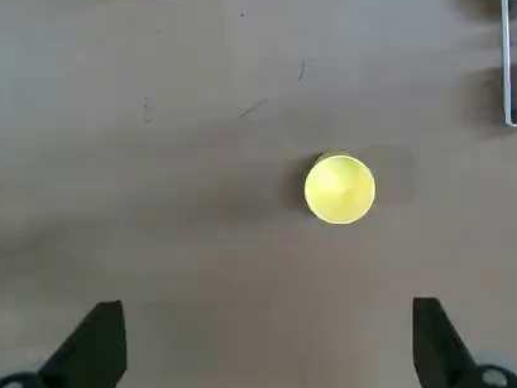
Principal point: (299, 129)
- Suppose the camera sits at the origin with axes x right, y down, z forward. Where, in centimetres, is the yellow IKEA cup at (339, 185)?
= (4.3, 6.1, 54.0)
